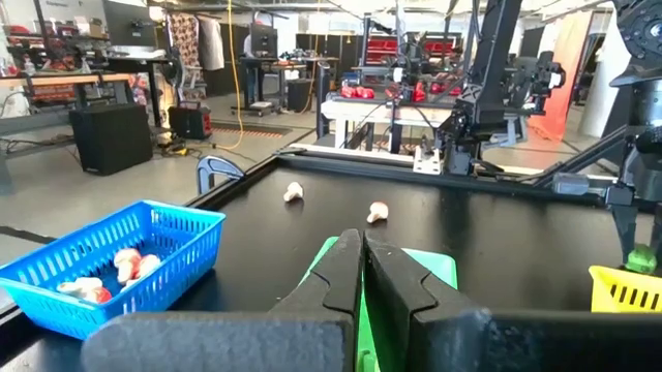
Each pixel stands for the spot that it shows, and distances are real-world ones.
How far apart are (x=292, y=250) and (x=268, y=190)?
194 millimetres

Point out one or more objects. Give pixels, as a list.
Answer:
- green basket [434,268]

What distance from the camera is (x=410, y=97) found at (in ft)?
5.359

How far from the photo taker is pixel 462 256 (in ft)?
1.293

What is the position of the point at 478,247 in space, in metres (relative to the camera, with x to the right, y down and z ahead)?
(0.181, 0.073, 0.416)

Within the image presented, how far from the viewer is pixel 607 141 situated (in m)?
0.532

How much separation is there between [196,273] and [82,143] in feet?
11.276

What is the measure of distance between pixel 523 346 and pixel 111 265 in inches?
15.51

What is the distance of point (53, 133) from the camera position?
11.546 ft

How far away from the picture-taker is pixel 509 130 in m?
0.619

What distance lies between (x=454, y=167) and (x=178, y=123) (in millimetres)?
3985

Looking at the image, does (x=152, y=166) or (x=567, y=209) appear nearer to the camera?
(x=567, y=209)

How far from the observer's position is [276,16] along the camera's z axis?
4417 millimetres

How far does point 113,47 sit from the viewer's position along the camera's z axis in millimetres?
3391

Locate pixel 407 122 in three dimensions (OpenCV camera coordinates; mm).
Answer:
(356, -322, 1620)

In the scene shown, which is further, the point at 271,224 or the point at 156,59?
the point at 156,59

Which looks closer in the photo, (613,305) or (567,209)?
(613,305)

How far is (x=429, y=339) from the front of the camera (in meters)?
0.052
